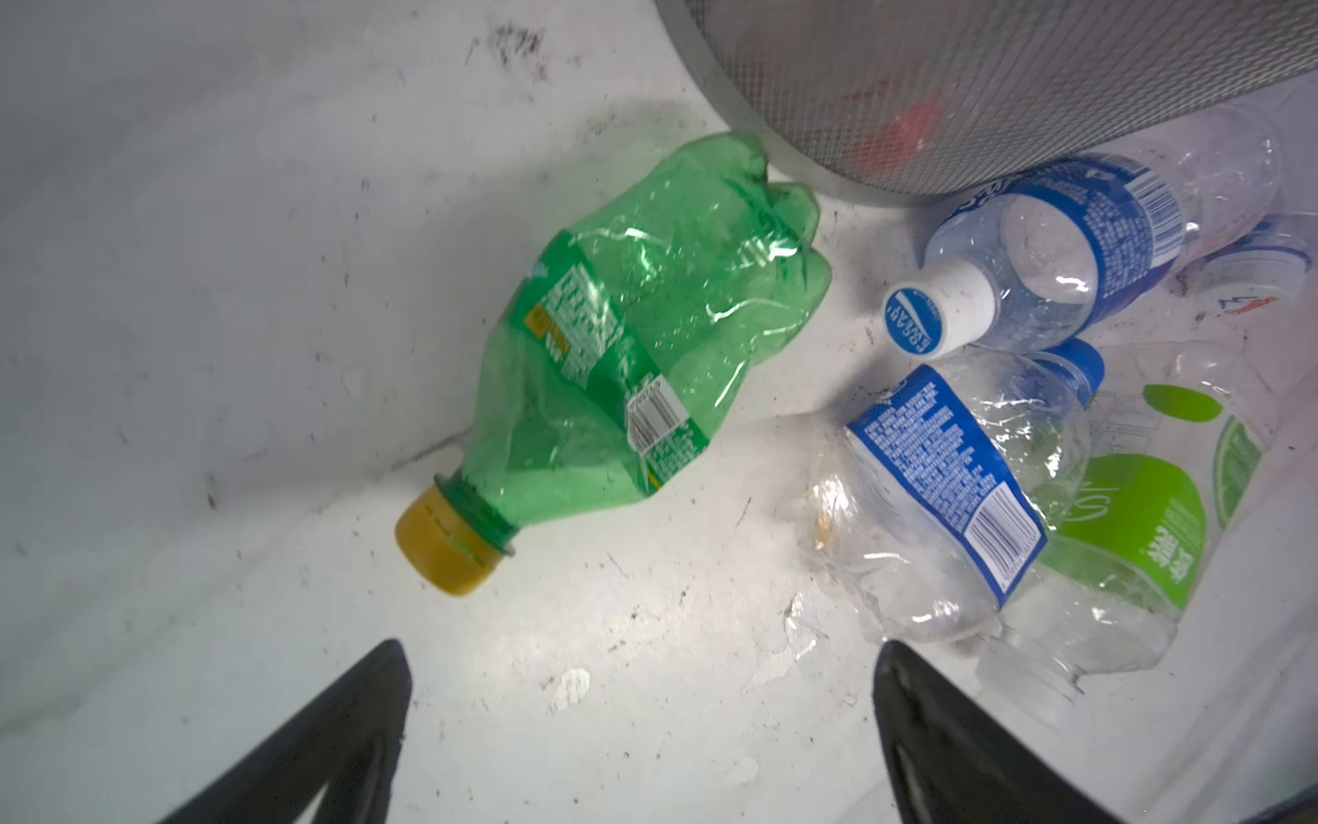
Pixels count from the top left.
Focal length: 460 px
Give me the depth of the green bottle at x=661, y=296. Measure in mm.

143 millimetres

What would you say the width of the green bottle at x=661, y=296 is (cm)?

7.6 centimetres

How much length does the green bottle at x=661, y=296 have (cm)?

14.8 centimetres

